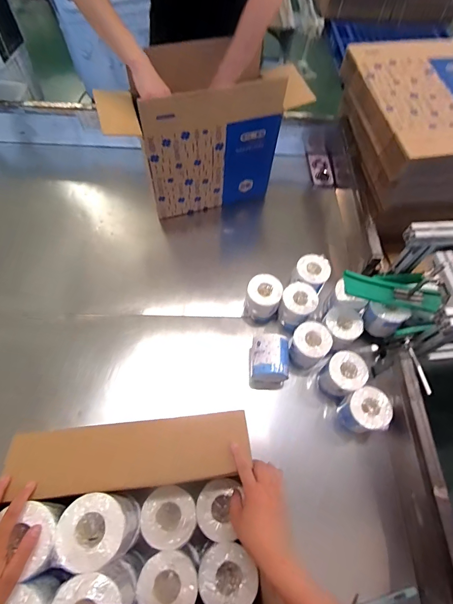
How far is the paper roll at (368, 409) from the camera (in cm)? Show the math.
Endpoints: (336, 410), (393, 410)
True span ~ 14.1 cm
Span in the image = 393 - 336 = 57 px
Focal length ~ 330 px
Depth = focal length * true span / span in the image = 330 * 14.1 / 57 = 81.6 cm
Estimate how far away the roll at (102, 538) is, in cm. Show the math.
Endpoints: (55, 533), (138, 533)
True span ~ 13.5 cm
Span in the image = 138 - 55 = 83 px
Depth = focal length * true span / span in the image = 330 * 13.5 / 83 = 53.7 cm
